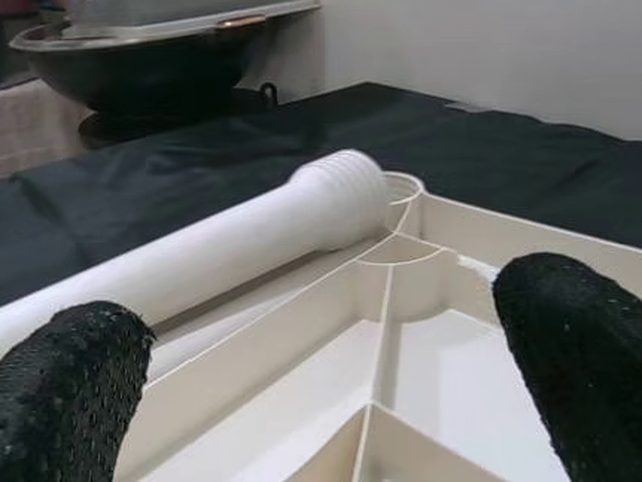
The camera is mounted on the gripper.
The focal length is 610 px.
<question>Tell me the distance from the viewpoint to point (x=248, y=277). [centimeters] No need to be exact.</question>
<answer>About 29 centimeters.</answer>
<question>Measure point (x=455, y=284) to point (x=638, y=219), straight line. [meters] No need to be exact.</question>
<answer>About 0.16 meters.</answer>
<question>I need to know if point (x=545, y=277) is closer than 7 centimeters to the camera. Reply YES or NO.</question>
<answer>NO.</answer>
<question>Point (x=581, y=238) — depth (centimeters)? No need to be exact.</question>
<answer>About 31 centimeters.</answer>
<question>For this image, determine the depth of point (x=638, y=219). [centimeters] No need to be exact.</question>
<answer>About 39 centimeters.</answer>
